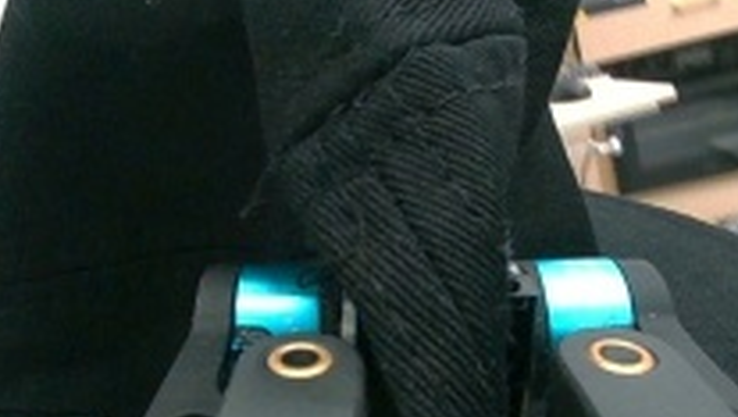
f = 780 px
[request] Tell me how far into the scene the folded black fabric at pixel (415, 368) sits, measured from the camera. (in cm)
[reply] Its depth is about 7.8 centimeters.
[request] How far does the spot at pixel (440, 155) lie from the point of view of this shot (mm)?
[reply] Roughly 82 millimeters.
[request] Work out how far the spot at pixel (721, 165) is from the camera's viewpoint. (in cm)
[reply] That's 265.7 centimeters.
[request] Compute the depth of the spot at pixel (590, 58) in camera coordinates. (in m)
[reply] It's about 2.471 meters away.
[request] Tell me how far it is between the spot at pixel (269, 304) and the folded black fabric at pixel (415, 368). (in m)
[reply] Just about 0.021 meters.
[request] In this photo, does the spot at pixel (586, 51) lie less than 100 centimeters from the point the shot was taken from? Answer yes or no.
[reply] no
